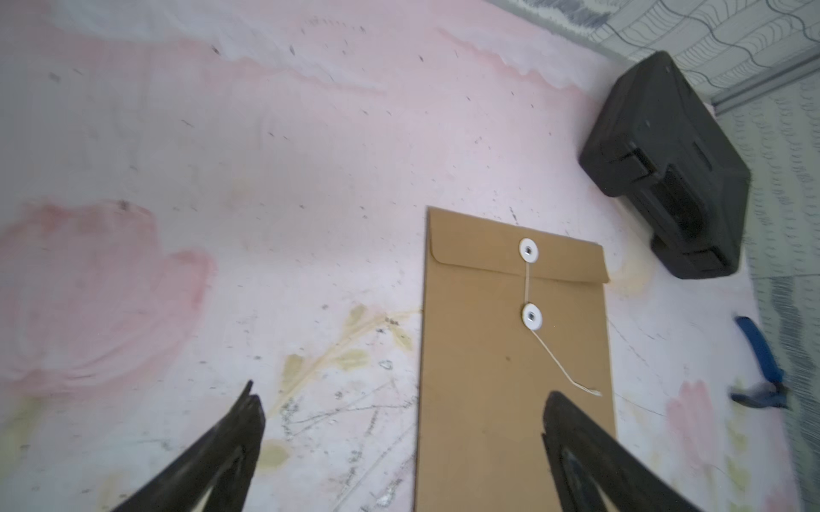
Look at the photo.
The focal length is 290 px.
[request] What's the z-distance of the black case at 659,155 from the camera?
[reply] Looks like 324 mm.
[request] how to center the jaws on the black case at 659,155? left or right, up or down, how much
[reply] 288 mm right and 30 mm up, then it's aligned.
